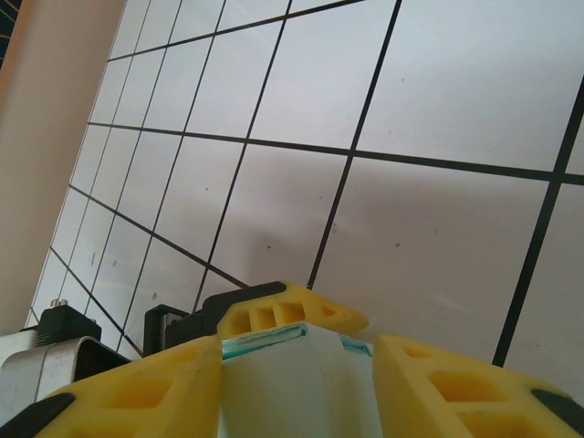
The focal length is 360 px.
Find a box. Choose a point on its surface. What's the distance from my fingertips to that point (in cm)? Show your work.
Where the fingertips would meet: at (299, 355), depth ≈ 9.3 cm
Box: at (292, 384), depth ≈ 8.0 cm
Forward = object depth − fingertip depth = 8.0 − 9.3 = -1.3 cm
Right of the fingertips ≈ -0.2 cm
Down from the fingertips ≈ 0.2 cm
Distance = √(forward² + right² + down²) = √((-1.3)² + (-0.2)² + 0.2²) = 1.3 cm
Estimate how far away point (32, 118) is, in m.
0.56
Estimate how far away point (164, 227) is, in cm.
33.3
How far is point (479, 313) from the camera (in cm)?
14.8
